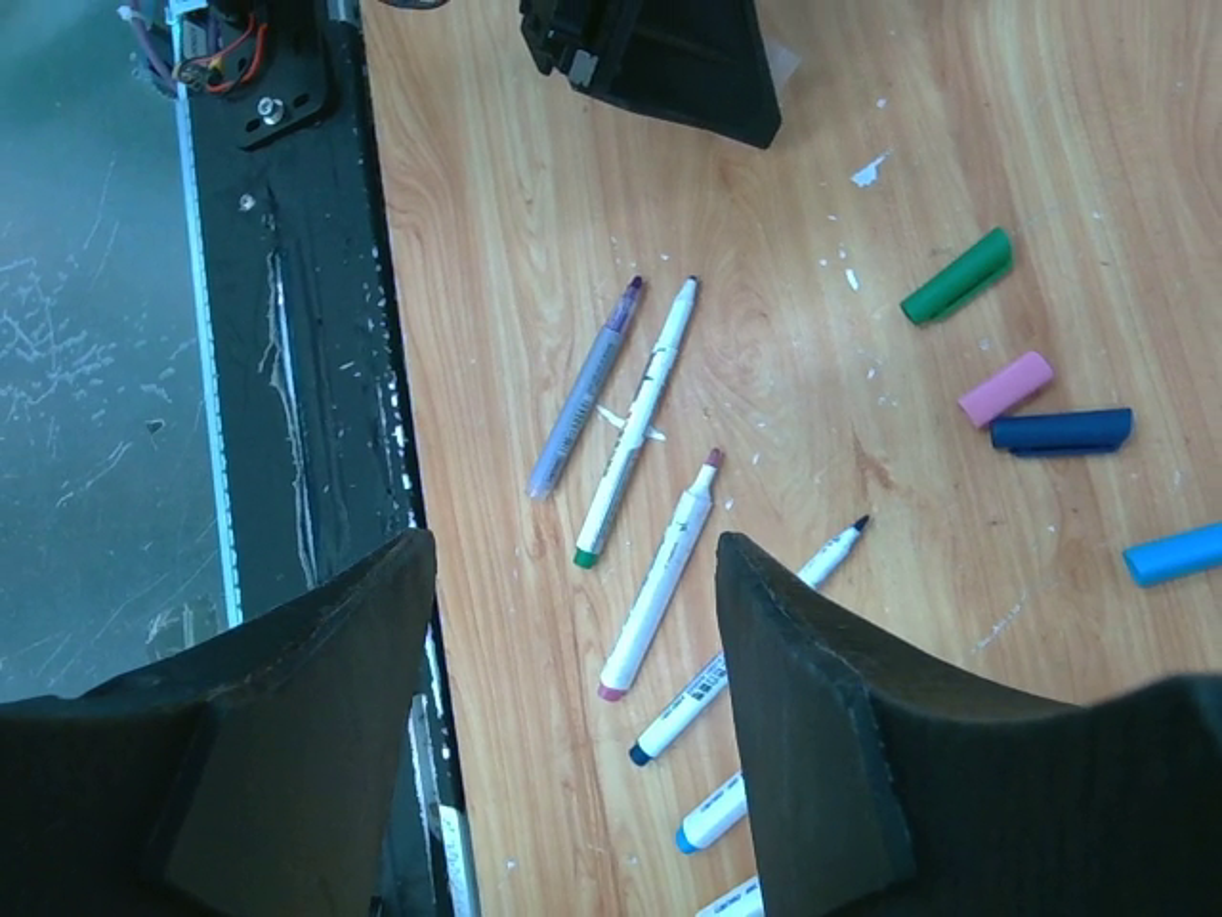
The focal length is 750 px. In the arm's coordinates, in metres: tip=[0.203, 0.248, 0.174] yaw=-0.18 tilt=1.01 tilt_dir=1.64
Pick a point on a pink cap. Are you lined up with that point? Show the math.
Pink cap: pixel (1028, 373)
Going straight down, the gripper lands at: (733, 537)
Error right in the picture ≈ 0.107 m
Error up in the picture ≈ 0.057 m
Picture right, in the arm's axes = (cos(yaw), sin(yaw)) = (cos(-0.18), sin(-0.18)) = (0.984, -0.179)
Picture up, in the arm's axes = (-sin(yaw), cos(yaw)) = (0.179, 0.984)
Move = error right × picture right + error up × picture up = 0.107 × (0.984, -0.179) + 0.057 × (0.179, 0.984) = (0.115, 0.037) m
Target = tip + move = (0.203, 0.248) + (0.115, 0.037) = (0.318, 0.285) m
Length of the move = √(0.115² + 0.037²) = 0.121 m
Lined up (within 0.02 m)? 0.121 ≥ 0.02, so no
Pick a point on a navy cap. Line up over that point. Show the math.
Navy cap: pixel (1079, 430)
Going straight down, the gripper lands at: (733, 537)
Error right in the picture ≈ 0.120 m
Error up in the picture ≈ 0.036 m
Picture right, in the arm's axes = (cos(yaw), sin(yaw)) = (cos(-0.18), sin(-0.18)) = (0.984, -0.179)
Picture up, in the arm's axes = (-sin(yaw), cos(yaw)) = (0.179, 0.984)
Move = error right × picture right + error up × picture up = 0.120 × (0.984, -0.179) + 0.036 × (0.179, 0.984) = (0.125, 0.014) m
Target = tip + move = (0.203, 0.248) + (0.125, 0.014) = (0.328, 0.262) m
Length of the move = √(0.125² + 0.014²) = 0.126 m
Already lined up (within 0.02 m)? 0.126 ≥ 0.02, so no
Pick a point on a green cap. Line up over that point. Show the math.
Green cap: pixel (982, 266)
Going straight down, the gripper lands at: (733, 537)
Error right in the picture ≈ 0.094 m
Error up in the picture ≈ 0.096 m
Picture right, in the arm's axes = (cos(yaw), sin(yaw)) = (cos(-0.18), sin(-0.18)) = (0.984, -0.179)
Picture up, in the arm's axes = (-sin(yaw), cos(yaw)) = (0.179, 0.984)
Move = error right × picture right + error up × picture up = 0.094 × (0.984, -0.179) + 0.096 × (0.179, 0.984) = (0.110, 0.078) m
Target = tip + move = (0.203, 0.248) + (0.110, 0.078) = (0.313, 0.326) m
Length of the move = √(0.110² + 0.078²) = 0.135 m
Already lined up (within 0.02 m)? 0.135 ≥ 0.02, so no
